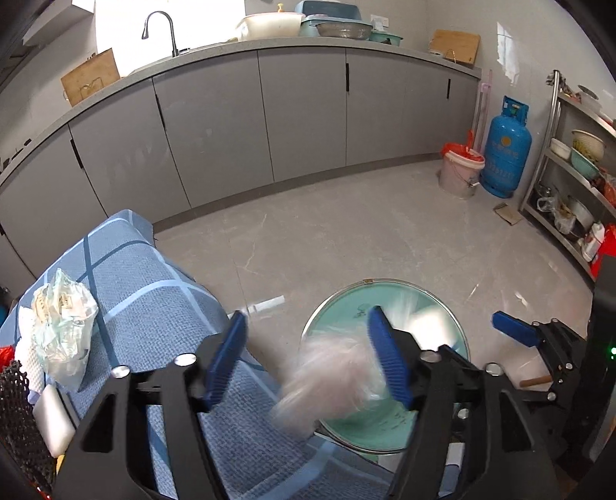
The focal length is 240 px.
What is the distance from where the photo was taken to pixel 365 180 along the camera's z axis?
4.127ft

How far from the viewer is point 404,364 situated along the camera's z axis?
74 millimetres

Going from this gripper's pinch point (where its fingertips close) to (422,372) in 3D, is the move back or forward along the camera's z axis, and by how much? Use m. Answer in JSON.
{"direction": "back", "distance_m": 0.061}

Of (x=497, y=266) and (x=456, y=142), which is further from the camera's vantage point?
(x=456, y=142)

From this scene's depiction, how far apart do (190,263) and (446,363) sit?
3.224 ft

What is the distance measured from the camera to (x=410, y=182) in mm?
1247

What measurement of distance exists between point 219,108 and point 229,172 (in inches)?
11.95

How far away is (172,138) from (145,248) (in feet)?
2.553

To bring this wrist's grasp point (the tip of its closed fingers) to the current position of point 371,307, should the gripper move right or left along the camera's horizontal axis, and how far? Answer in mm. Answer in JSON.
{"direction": "right", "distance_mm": 99}

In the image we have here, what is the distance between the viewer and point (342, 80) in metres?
0.879

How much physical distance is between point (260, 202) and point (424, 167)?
43.74 inches

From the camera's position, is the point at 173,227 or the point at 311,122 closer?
the point at 311,122

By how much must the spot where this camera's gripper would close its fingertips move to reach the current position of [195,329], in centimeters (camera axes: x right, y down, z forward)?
(-8.9, 2.8, 4.2)

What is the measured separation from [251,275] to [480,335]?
0.839m

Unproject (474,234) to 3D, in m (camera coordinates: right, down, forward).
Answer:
(0.812, -0.089, 0.934)

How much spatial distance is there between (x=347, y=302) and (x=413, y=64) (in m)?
1.355

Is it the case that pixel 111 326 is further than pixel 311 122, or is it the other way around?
pixel 311 122

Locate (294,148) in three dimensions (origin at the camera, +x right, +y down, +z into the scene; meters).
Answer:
(-0.052, -0.489, 1.048)

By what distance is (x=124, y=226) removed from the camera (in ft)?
0.937

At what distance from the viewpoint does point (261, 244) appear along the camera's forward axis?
953 millimetres

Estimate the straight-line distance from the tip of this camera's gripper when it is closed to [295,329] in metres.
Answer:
0.596

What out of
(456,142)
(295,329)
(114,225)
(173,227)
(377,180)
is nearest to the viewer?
(114,225)

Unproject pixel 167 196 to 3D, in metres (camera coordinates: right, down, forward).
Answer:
(-0.628, -0.256, 0.935)

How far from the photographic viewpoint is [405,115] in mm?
1127

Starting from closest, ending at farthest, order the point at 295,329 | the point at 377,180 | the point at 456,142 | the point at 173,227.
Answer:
1. the point at 295,329
2. the point at 173,227
3. the point at 377,180
4. the point at 456,142

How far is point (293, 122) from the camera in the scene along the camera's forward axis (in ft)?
3.130

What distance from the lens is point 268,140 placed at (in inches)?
38.14
